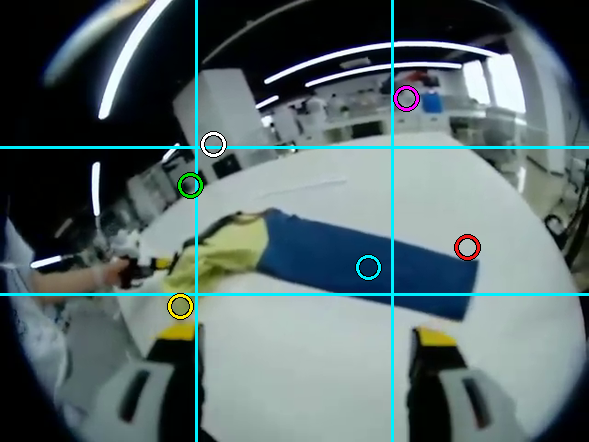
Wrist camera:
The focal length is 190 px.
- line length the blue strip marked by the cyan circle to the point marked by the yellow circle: 1 ft.
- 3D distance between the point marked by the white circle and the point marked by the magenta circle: 9 ft.
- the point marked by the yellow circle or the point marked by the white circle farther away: The point marked by the white circle.
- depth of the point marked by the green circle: 17 ft.
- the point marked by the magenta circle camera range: 5 ft.
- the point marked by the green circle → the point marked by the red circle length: 21 ft.
